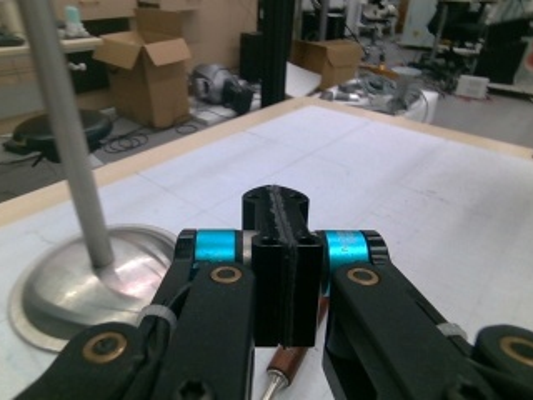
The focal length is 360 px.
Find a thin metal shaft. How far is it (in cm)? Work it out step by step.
Position in the image: (64, 100)
Edges: (53, 136), (82, 128)
Span in pixels = sqrt((82 - 53)**2 + (136 - 128)**2) = 30 px
Real span ~ 1.8 cm
Depth = focal length * real span / span in pixels = 360 * 1.8 / 30 = 21.6 cm
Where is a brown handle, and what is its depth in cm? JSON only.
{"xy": [287, 360], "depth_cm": 22.9}
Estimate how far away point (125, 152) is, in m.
2.126
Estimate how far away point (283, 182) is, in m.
0.452
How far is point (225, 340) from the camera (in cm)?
5.2
